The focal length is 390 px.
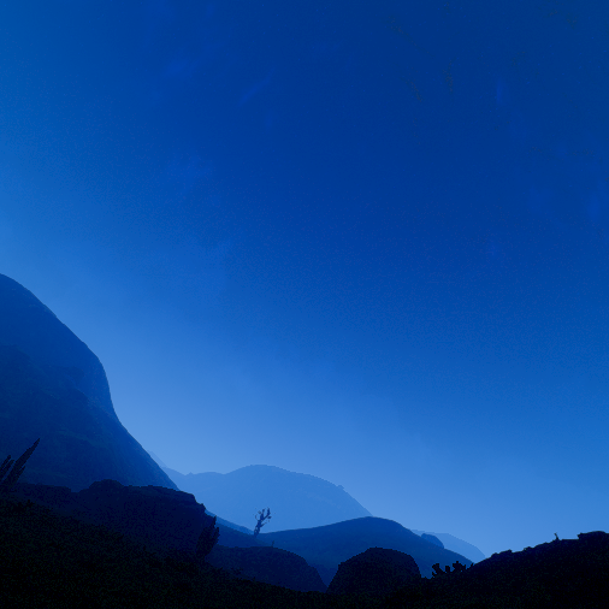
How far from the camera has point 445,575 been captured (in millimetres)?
14880

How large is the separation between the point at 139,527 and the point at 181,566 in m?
25.1

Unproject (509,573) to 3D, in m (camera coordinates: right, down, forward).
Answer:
(6.05, 7.94, 11.23)

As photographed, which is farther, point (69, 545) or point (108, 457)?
point (108, 457)

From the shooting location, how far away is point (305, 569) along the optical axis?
45072 millimetres

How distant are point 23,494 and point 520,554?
38697 millimetres

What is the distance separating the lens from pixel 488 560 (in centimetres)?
1307

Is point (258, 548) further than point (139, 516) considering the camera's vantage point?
Yes

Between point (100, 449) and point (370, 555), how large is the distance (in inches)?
2538

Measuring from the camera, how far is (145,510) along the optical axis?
1430 inches

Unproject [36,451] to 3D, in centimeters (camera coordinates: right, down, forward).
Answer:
(-4361, 2413, 6320)

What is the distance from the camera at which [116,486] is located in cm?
4107

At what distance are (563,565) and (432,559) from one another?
80.8 m

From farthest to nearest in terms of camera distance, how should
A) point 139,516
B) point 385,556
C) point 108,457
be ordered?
point 108,457 → point 139,516 → point 385,556

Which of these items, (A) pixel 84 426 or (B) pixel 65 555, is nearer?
(B) pixel 65 555

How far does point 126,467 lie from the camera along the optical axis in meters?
79.6

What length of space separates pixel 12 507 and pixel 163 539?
902 inches

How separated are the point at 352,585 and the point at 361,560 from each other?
6.02ft

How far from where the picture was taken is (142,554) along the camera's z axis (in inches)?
707

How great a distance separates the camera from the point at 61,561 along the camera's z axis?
8.96 metres

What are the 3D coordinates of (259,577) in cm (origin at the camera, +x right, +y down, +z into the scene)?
(-476, 2887, 4061)

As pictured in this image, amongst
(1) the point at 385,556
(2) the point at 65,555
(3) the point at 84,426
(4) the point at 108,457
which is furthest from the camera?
(3) the point at 84,426

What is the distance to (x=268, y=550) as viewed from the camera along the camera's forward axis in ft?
153
